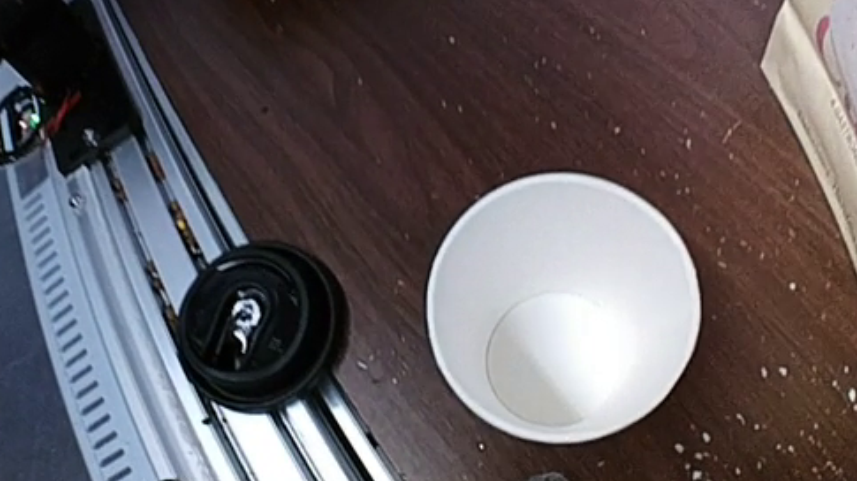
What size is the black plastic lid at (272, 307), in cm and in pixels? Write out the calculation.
Real size ~ 8.7 cm
Edges: (212, 399), (308, 254)
Apparent size = sqrt((308 - 212)**2 + (399 - 254)**2) = 174 px
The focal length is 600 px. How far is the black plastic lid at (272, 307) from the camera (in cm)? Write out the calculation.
Distance from the camera = focal length * real size / apparent size = 600 * 8.7 / 174 = 30.0 cm
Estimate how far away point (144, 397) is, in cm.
29.4
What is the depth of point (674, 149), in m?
0.280
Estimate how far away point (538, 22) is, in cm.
34.4
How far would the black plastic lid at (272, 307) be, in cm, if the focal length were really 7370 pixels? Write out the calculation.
Distance from the camera = focal length * real size / apparent size = 7370 * 8.7 / 174 = 368.5 cm
